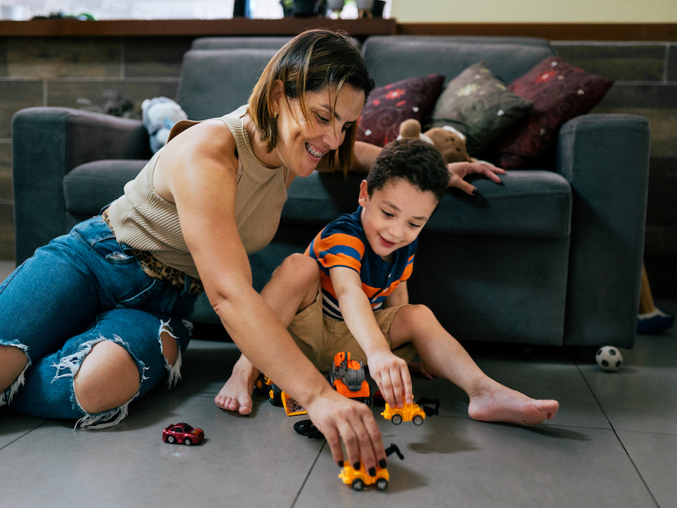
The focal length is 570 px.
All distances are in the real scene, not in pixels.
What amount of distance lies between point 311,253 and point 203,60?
1.28 m

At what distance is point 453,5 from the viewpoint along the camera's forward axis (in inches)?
94.9

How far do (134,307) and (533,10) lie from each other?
2.04 metres

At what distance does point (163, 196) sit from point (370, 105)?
3.14ft

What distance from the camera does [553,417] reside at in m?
1.07

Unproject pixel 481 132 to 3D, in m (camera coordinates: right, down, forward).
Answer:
(0.42, -0.36, 1.68)

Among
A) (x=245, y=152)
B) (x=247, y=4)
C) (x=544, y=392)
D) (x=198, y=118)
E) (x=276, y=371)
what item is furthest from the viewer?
(x=247, y=4)

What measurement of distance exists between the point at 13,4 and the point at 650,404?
315 centimetres

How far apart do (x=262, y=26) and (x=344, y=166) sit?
1.45 meters

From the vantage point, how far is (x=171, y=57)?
2567 millimetres

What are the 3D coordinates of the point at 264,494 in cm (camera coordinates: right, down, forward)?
(-10, 33, 79)

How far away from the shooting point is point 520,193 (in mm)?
1341

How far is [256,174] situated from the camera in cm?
106

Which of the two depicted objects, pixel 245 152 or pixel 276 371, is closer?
pixel 276 371

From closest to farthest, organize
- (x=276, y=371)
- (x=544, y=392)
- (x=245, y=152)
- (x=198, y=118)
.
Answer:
(x=276, y=371), (x=245, y=152), (x=544, y=392), (x=198, y=118)

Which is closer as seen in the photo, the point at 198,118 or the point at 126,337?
the point at 126,337

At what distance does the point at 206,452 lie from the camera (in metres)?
0.91

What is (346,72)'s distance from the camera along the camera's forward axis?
0.91 m

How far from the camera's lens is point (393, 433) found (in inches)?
39.4

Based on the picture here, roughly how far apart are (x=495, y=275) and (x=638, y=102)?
4.46ft

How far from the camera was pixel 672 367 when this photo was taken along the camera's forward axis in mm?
1434

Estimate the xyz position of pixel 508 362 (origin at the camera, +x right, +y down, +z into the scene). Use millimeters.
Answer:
(423, 272, 1430)

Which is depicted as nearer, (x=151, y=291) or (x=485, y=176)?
(x=151, y=291)
